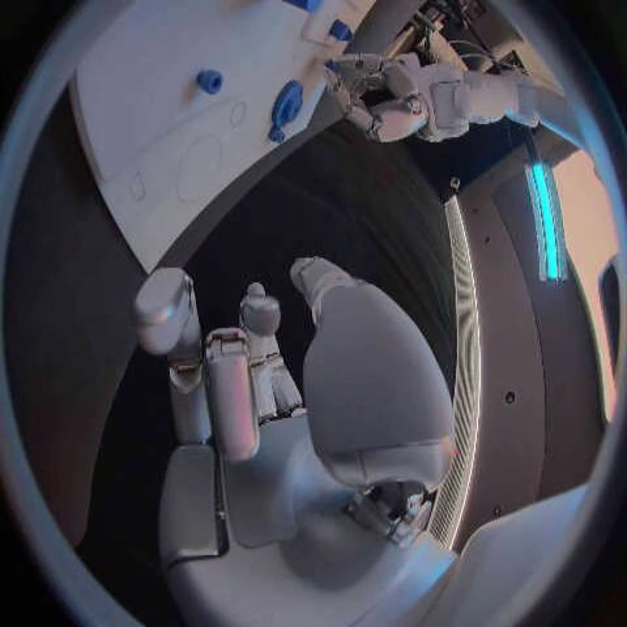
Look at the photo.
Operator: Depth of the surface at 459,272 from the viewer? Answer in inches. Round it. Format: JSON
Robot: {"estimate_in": 76}
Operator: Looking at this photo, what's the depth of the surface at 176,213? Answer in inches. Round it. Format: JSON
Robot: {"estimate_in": 6}
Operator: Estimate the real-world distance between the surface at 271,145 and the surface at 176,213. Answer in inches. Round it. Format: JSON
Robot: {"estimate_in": 7}
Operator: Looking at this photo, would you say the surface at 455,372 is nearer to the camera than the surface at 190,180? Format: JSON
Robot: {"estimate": false}
